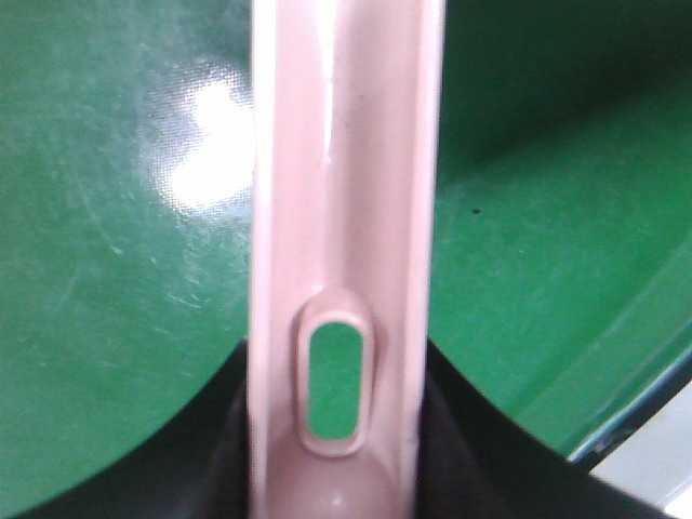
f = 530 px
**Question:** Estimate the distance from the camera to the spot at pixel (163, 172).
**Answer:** approx. 19.1 centimetres

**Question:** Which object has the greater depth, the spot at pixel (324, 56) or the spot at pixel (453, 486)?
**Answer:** the spot at pixel (324, 56)

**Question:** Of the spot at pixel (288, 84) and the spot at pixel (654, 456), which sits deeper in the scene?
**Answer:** the spot at pixel (654, 456)

